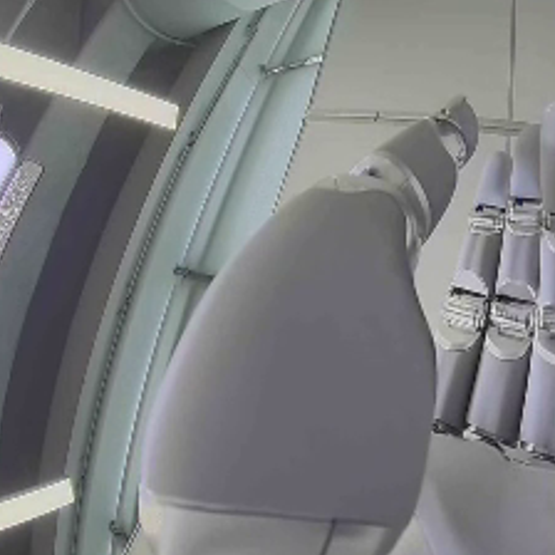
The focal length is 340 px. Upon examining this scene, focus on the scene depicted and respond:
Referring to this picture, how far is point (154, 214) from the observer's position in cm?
165.7

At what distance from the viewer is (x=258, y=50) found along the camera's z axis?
196.9 centimetres

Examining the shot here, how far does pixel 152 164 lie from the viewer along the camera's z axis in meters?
1.653

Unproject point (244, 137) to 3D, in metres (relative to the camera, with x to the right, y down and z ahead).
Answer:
(-0.212, -0.627, 1.897)

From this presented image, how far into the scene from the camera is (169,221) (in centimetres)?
175.1

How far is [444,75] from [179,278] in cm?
151.9

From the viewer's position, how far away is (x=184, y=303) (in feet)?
5.915

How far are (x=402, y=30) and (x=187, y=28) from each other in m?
1.280

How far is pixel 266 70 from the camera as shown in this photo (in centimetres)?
199.4

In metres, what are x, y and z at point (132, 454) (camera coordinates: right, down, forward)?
(-0.779, 0.710, 1.656)

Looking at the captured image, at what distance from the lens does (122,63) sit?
1.796 metres

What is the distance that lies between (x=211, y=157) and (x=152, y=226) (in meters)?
0.459

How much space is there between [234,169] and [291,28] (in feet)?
2.919

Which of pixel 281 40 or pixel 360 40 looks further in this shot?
pixel 281 40

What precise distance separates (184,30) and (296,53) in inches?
27.50

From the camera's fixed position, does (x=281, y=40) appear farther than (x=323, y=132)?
Yes

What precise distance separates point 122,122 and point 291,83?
956mm

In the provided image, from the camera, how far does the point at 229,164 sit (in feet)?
6.221

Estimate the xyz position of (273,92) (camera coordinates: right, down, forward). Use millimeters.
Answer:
(-58, -851, 1882)

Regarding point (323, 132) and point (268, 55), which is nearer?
point (323, 132)

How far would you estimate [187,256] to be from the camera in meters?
1.876
